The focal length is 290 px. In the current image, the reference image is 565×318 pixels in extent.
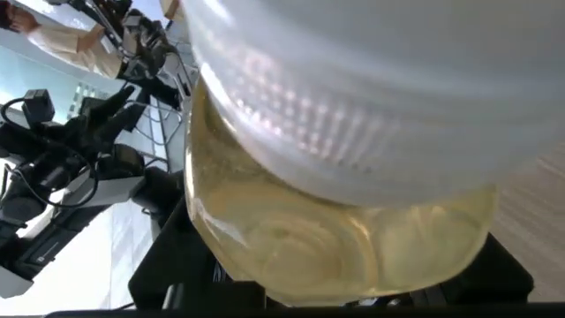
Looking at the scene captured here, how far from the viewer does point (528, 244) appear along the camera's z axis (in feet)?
0.937

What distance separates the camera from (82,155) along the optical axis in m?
0.508

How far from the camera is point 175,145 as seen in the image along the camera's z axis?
302.9 cm

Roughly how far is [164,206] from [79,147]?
0.190m

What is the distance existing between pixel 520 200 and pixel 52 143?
667mm

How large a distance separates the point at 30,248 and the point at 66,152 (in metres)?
0.196

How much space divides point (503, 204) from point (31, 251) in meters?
0.737

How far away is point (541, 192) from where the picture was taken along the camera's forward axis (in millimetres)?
292

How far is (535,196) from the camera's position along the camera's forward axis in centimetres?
29.5

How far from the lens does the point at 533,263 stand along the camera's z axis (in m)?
0.278

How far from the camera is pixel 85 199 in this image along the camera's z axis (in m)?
0.518

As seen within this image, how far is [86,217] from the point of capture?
0.539 meters

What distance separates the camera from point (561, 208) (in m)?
0.279

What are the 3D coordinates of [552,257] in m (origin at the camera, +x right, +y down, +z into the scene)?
(0.256, 0.095, 0.271)

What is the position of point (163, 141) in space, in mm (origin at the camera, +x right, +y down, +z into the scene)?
(-1335, -180, 3260)

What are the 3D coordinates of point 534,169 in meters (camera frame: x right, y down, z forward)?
(0.267, 0.012, 0.302)

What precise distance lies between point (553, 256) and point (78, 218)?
2.264ft
